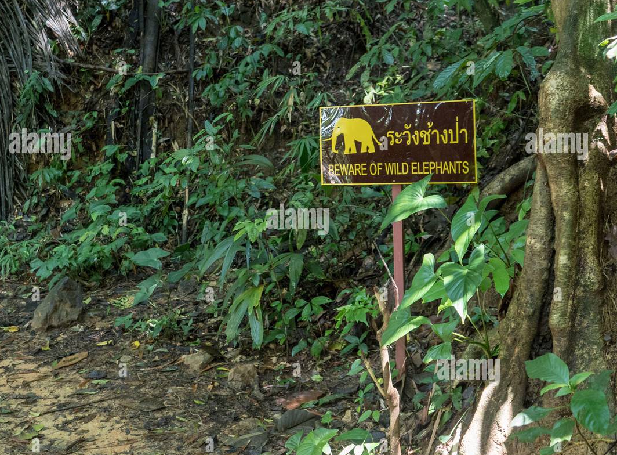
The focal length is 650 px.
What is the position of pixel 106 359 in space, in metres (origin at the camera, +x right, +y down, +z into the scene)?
(-1.47, 0.96, 4.71)

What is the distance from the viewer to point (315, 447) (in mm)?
2699

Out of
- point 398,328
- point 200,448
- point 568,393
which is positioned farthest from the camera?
point 200,448

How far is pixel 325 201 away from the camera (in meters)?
5.09

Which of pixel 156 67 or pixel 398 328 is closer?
pixel 398 328

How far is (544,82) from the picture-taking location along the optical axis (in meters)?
2.86

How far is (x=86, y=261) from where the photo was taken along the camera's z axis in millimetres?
5995

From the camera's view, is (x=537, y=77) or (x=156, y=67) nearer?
(x=537, y=77)

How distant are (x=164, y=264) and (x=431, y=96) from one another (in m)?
2.92

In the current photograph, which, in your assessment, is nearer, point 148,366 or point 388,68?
point 148,366

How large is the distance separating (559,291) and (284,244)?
2.62 m

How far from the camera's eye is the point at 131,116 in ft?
23.8

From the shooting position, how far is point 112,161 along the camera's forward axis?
720 cm

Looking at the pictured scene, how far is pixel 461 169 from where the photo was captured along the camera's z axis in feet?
11.7

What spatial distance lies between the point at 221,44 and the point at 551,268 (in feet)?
16.2

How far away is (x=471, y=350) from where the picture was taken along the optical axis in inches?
129

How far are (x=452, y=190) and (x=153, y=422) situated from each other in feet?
8.83

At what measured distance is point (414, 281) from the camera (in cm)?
272

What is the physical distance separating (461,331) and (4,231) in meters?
5.13

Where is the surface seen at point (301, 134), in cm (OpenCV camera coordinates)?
(-7, -88, 627)

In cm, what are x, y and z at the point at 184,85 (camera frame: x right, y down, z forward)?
(-136, -157, 722)

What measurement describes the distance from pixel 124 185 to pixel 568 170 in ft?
17.3

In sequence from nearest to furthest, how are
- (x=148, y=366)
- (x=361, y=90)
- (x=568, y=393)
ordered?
(x=568, y=393), (x=148, y=366), (x=361, y=90)
